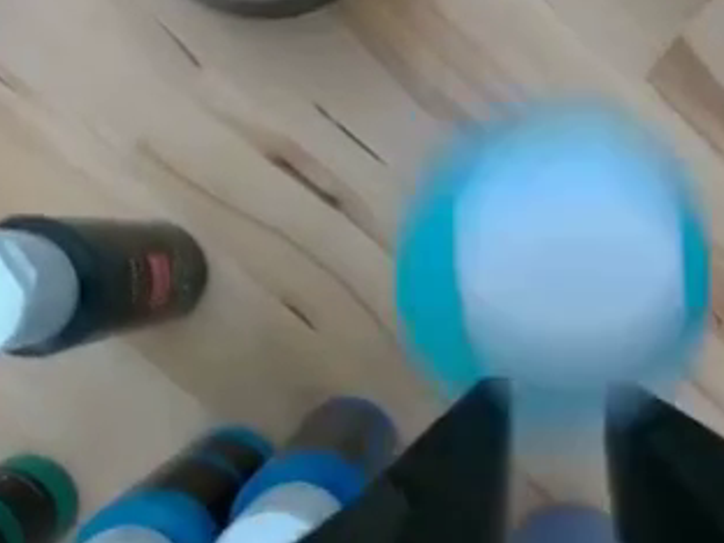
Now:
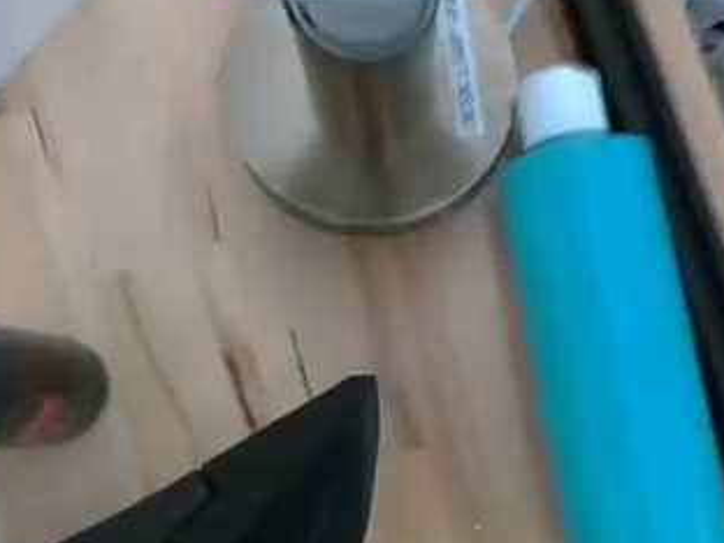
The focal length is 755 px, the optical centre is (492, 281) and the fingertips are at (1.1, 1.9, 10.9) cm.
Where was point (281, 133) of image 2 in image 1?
out of view
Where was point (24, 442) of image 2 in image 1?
[157, 311]
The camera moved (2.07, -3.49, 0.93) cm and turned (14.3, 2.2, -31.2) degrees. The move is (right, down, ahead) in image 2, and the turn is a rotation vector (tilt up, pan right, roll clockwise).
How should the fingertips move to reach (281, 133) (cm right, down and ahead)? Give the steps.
Match in image 1: out of view, so can't triangulate
Depth: about 24.4 cm
Right of the camera = (x - centre x) * depth / focal length = (281 - 492) * 24.4 / 755 = -6.8 cm
Down from the camera = (y - centre y) * depth / focal length = (133 - 281) * 24.4 / 755 = -4.8 cm
From the fingertips = (right, down, depth) - fingertips = (-6.8, -4.8, 24.4) - (1.1, 1.9, 10.9) = (-7.9, -6.7, 13.5) cm
Between the fingers? no
